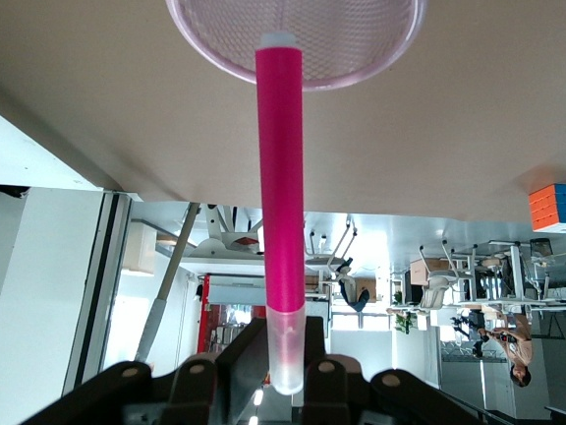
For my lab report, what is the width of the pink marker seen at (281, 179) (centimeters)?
1.4 centimeters
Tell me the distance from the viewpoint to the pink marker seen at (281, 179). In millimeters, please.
127 millimeters
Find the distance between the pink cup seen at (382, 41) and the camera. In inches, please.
6.0 inches
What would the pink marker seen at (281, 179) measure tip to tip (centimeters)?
13.3 centimeters
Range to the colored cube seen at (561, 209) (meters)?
0.540 meters
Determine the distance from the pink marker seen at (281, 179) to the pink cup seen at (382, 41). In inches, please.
2.9 inches
